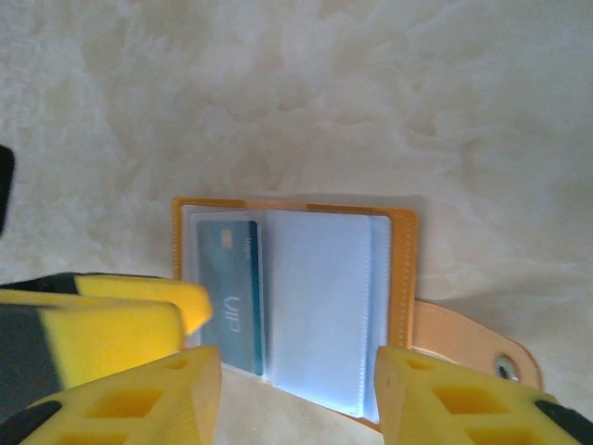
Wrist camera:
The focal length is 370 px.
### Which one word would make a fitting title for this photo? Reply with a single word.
Cardholder

### For this image, is the camera closer to the point at [436, 132] or not, when compared with the teal credit card at [229, 292]?
Yes.

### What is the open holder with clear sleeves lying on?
A beige marbled surface

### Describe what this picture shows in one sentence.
Yellow gripper fingers reach toward an open tan card holder with clear sleeves and a teal VIP card, lying on a beige marbled surface.

